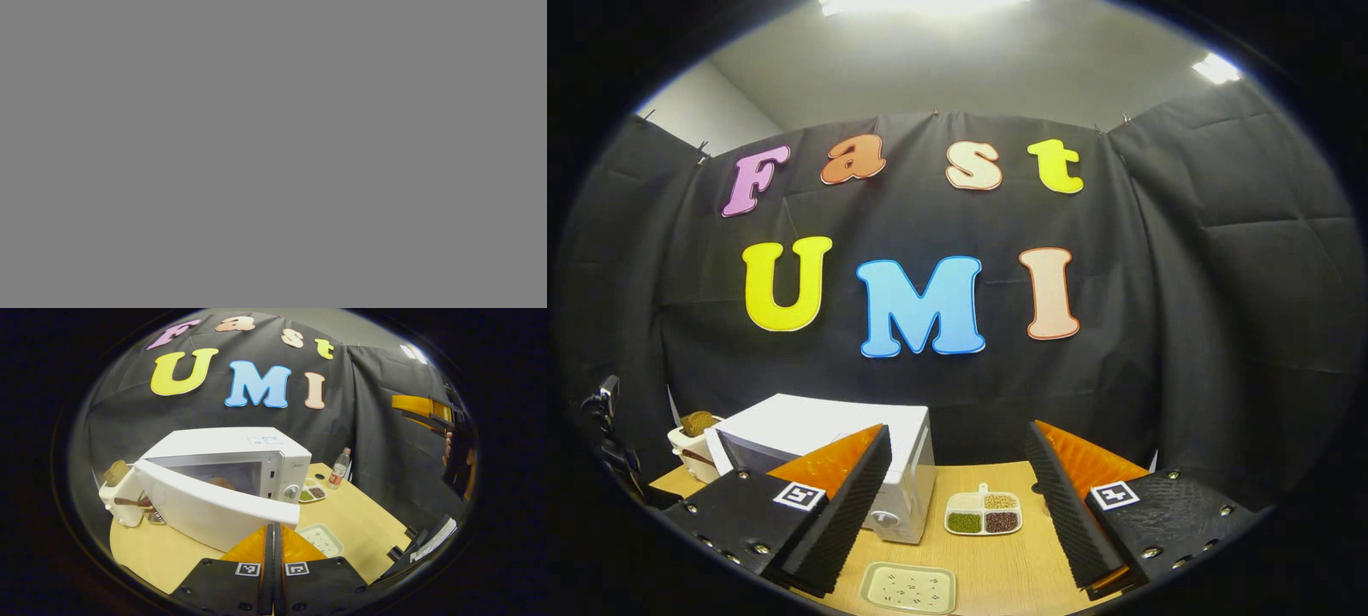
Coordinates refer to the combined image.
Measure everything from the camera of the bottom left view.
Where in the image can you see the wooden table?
[170, 556]

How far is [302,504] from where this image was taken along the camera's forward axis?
523 mm

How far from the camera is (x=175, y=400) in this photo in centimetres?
44.6

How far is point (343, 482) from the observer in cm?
69.9

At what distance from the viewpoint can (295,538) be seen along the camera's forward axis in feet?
0.343

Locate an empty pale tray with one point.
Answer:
[321,536]

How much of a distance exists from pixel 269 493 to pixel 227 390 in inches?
22.94

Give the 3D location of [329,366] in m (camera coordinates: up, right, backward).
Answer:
(0.821, 0.412, -0.690)

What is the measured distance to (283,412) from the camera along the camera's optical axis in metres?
0.749

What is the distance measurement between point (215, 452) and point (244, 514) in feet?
0.611

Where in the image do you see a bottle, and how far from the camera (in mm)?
(339, 469), 576 mm

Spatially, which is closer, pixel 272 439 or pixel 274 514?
pixel 274 514

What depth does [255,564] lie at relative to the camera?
2.42 inches

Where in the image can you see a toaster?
(117, 495)

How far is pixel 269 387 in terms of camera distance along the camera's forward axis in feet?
2.091

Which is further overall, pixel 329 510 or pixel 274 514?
pixel 329 510

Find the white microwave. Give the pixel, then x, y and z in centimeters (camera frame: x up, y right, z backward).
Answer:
[239,445], at (5.6, -8.6, -33.2)

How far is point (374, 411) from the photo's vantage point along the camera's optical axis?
28.42 inches

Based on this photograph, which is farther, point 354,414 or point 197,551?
point 354,414

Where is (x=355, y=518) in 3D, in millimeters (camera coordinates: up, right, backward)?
(-250, 340, -453)

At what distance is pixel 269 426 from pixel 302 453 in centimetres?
48.5

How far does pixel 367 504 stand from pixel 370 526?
152 millimetres
